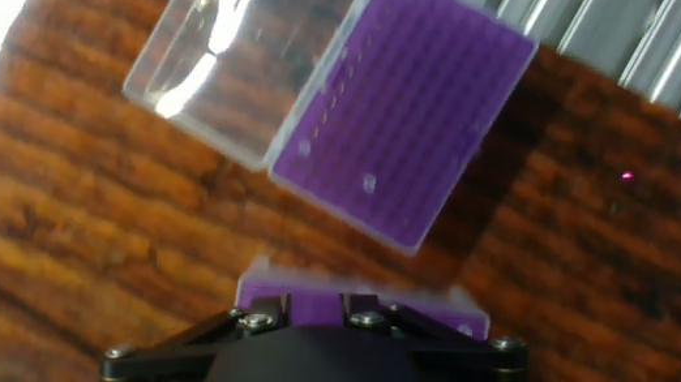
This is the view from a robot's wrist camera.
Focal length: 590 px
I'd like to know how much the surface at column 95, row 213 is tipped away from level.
Approx. 0°
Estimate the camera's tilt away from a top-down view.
Approx. 7°
